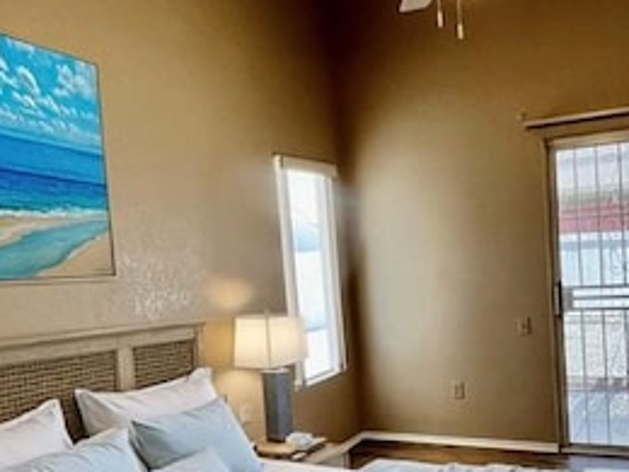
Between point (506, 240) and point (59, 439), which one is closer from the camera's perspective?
point (59, 439)

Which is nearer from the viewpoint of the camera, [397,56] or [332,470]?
[332,470]

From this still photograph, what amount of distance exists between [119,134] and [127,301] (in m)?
0.80

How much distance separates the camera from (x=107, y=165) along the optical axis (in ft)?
11.0

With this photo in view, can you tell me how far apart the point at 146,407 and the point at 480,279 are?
256 cm

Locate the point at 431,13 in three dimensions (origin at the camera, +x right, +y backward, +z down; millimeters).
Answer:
(850, -4705, -1547)

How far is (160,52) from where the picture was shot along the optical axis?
12.2 feet

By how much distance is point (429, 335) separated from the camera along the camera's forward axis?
16.1ft

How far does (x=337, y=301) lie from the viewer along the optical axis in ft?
16.6

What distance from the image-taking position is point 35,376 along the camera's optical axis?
2887 millimetres

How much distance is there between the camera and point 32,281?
2993mm

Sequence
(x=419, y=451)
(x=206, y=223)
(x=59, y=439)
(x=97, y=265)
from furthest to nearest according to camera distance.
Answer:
(x=419, y=451)
(x=206, y=223)
(x=97, y=265)
(x=59, y=439)

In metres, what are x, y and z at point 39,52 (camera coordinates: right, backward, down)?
(-1.12, -3.11, -0.77)

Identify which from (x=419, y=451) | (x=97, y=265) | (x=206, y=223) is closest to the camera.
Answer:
(x=97, y=265)

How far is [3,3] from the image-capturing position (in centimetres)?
299

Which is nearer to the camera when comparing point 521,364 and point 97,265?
point 97,265

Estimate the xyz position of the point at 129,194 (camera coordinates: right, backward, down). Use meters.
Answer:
(-0.86, -3.46, -0.19)

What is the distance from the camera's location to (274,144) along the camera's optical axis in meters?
4.51

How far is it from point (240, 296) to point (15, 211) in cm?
147

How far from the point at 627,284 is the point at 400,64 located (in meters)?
2.25

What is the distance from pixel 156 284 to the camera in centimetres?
356

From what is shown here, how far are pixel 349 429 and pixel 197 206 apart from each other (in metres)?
2.22

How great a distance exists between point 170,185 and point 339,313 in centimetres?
187
